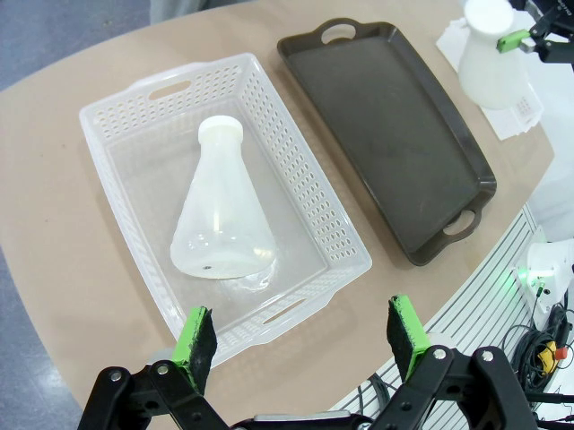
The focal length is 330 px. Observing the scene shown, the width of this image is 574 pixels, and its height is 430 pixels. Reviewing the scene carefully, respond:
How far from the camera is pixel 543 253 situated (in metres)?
0.698

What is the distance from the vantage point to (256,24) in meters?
0.461

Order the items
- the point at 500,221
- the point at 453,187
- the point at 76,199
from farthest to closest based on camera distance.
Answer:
the point at 500,221 → the point at 453,187 → the point at 76,199

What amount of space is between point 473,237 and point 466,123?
241 mm

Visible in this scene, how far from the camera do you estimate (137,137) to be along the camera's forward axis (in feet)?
1.197

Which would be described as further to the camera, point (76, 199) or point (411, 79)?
point (411, 79)

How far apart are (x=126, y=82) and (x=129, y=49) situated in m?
0.063

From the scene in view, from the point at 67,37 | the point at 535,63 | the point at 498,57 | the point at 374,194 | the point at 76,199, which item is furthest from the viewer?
the point at 67,37

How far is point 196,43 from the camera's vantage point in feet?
1.380

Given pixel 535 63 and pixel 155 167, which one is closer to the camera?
pixel 155 167

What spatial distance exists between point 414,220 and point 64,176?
1.587 ft

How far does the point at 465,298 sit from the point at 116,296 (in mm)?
678

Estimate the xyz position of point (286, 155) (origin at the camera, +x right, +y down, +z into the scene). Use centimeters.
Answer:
(0.0, -7.6, 38.3)

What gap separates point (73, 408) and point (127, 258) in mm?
1017

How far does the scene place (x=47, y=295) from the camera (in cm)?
29.3

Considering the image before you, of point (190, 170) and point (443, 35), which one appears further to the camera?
point (443, 35)

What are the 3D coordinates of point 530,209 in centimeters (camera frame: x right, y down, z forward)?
(75.9, -3.1, 81.1)

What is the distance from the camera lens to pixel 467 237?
500mm

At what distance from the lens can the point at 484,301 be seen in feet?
2.172

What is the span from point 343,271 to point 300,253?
64 millimetres

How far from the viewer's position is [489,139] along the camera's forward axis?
1.929ft

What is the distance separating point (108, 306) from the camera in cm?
31.5

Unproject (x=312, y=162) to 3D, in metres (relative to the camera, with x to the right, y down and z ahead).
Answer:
(0.028, -0.062, 0.350)
